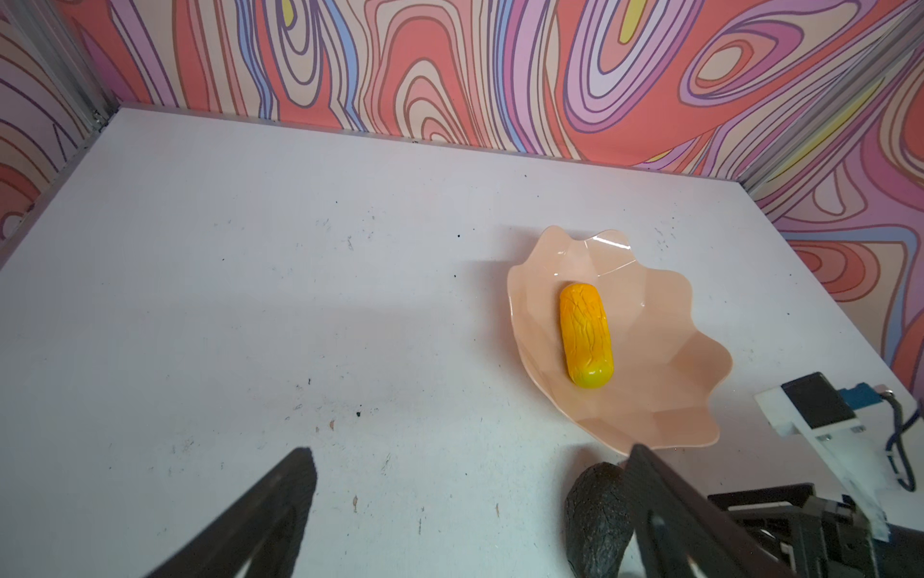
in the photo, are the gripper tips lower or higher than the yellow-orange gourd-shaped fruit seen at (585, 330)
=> lower
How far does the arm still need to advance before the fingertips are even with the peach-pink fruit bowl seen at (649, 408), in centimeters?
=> 18.8cm
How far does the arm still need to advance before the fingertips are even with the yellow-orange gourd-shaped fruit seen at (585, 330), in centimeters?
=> 23.0cm
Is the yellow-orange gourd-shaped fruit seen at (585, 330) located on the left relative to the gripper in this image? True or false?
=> false
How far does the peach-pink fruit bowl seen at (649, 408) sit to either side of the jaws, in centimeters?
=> right 20.0cm
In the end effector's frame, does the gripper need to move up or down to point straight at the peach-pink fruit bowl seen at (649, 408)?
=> down
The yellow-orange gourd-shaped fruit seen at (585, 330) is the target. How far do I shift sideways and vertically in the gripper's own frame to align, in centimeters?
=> right 13.5cm, down 11.2cm
